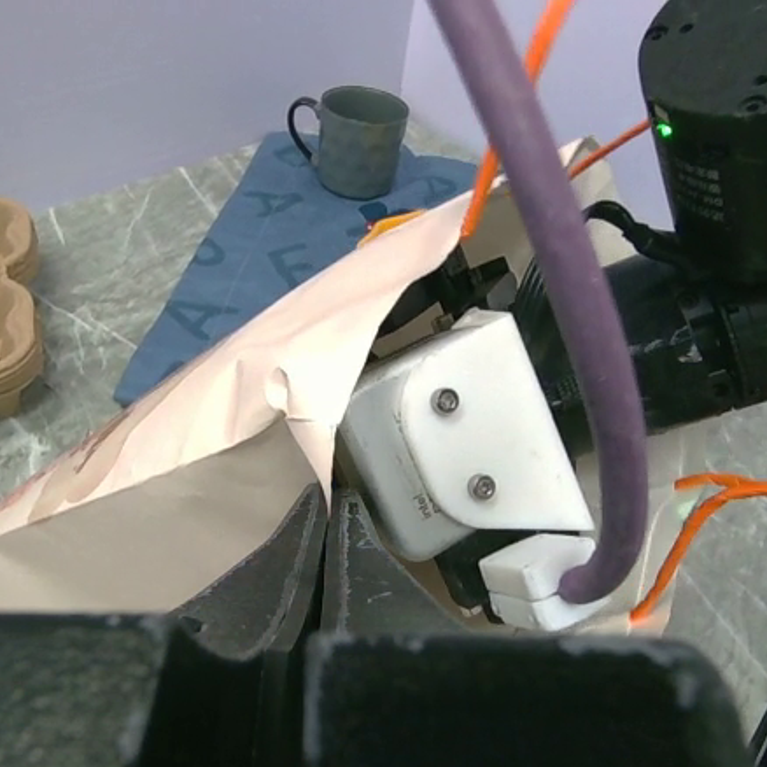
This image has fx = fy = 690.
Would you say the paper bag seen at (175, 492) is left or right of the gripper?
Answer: left
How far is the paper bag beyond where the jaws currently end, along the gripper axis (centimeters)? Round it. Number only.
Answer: 1
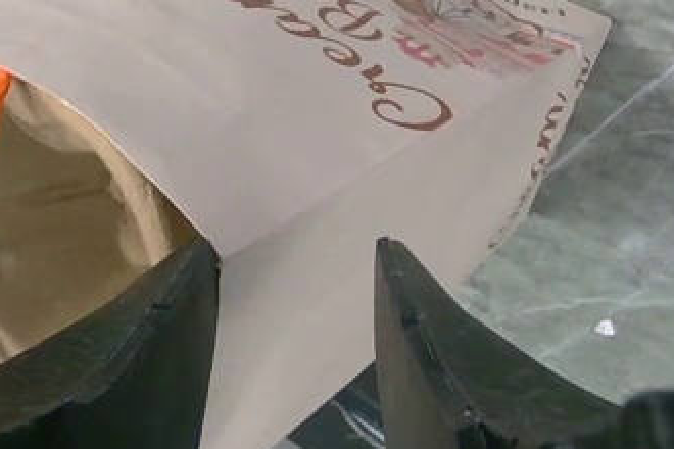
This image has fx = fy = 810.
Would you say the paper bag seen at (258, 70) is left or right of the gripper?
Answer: left
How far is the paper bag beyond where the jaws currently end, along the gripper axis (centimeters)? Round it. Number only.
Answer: 6
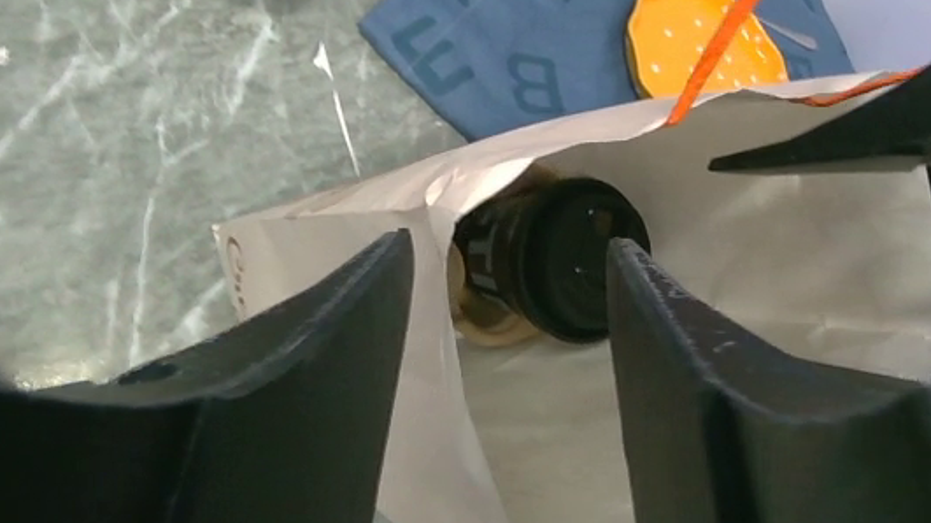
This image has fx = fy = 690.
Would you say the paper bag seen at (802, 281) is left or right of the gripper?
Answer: right
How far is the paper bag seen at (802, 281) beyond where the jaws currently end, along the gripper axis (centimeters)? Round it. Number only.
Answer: 8
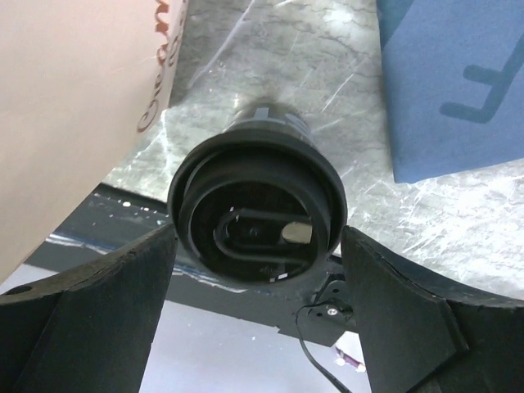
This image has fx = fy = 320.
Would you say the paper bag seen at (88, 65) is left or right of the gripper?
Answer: left
